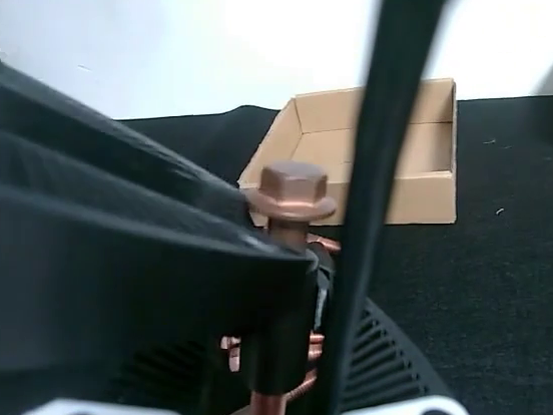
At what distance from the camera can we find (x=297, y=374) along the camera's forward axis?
0.400 ft

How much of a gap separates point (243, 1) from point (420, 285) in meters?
0.335

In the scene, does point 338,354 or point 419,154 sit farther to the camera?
point 419,154

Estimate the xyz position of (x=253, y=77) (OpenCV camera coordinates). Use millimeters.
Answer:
(-25, -147, 514)

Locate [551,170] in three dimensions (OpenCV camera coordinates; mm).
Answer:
(205, -27, 338)

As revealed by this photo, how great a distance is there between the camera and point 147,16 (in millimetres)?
511

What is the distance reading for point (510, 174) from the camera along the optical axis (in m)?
0.348

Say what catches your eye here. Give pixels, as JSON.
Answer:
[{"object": "black cable", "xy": [380, 172]}]

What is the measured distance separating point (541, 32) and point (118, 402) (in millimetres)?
440

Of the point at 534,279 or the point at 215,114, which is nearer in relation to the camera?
the point at 534,279

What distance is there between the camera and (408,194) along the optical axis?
30.3 cm

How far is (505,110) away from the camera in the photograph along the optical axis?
42.6 centimetres

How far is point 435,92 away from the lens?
0.400 metres

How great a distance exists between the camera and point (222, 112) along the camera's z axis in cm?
56.6

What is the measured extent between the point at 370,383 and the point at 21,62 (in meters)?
0.682

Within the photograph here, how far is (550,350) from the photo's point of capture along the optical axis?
0.231 meters

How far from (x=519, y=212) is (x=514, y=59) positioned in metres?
0.173
